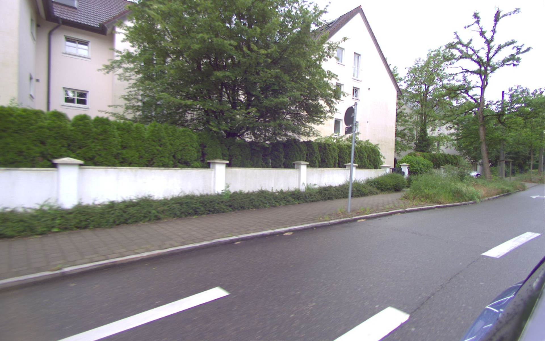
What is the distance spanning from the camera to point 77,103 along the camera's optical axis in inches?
692

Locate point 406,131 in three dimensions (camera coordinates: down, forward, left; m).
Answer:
(-3.86, 32.10, -15.67)

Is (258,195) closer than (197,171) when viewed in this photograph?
No

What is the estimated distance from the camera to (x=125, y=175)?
7.09 metres

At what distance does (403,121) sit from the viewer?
113 ft

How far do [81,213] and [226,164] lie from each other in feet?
15.4

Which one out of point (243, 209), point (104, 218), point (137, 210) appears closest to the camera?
point (104, 218)

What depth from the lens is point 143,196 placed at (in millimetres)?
7078

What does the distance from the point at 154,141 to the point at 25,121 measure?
276 cm

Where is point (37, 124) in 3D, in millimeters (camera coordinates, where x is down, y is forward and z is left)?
(-914, 6198, 5090)

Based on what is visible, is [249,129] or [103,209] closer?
[103,209]

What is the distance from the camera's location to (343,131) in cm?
2200

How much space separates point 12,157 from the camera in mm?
5842

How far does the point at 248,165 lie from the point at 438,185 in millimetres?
8142

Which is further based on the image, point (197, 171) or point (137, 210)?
point (197, 171)

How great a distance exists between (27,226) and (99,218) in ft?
3.82

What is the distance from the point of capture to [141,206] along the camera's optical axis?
22.1 ft

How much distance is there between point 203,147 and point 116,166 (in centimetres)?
290

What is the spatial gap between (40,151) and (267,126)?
19.6ft

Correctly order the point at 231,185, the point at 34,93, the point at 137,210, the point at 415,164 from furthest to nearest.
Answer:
1. the point at 415,164
2. the point at 34,93
3. the point at 231,185
4. the point at 137,210

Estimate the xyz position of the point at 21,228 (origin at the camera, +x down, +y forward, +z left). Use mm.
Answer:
(1065, 5123, 4490)

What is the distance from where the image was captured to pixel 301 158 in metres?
11.9

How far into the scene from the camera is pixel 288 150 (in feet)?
38.0
